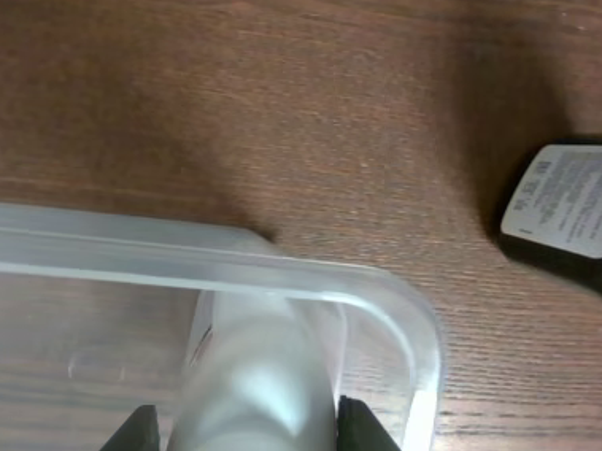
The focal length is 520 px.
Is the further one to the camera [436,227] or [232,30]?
[436,227]

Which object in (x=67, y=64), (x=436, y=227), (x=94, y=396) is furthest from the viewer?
(x=436, y=227)

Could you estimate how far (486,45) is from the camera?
0.664 feet

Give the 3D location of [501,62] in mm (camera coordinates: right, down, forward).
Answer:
(73, -60, 205)

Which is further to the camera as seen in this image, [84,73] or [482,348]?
[482,348]

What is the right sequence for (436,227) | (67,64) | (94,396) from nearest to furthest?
(67,64)
(94,396)
(436,227)

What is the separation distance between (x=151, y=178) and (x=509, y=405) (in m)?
0.18

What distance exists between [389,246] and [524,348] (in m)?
0.08

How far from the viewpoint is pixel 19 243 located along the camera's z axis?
3.22 inches

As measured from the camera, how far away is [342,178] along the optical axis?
197mm

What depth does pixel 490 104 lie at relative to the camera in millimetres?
207

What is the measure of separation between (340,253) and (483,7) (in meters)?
0.10

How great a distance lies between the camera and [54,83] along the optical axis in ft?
0.54

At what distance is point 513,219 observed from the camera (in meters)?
0.20

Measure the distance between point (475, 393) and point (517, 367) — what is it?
0.068ft

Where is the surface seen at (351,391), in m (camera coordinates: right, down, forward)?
(0.020, 0.068, 0.213)

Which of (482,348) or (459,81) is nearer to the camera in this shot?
(459,81)

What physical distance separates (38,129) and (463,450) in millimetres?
217

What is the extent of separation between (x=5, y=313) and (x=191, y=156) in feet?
0.29

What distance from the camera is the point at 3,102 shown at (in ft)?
0.53

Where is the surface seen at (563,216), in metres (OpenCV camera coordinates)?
(0.083, -0.003, 0.178)

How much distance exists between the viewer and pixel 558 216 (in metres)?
0.18

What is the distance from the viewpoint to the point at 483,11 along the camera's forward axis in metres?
0.20
